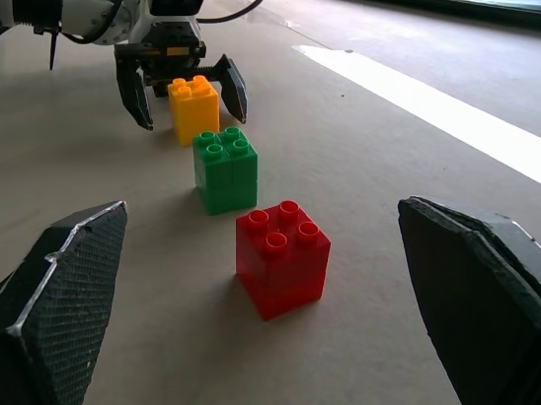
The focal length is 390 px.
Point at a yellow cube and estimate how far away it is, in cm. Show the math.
Position in the image: (193, 100)
Edges: (172, 113), (219, 105)
Size in the image = √((219 − 172)² + (113 − 105)²) = 48 px
Actual size ≈ 3.4 cm
Depth = focal length × actual size ÷ size in the image = 390 × 3.4 ÷ 48 = 27.6 cm
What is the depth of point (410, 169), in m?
0.262
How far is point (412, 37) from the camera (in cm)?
49.2
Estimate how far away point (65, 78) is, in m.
0.394
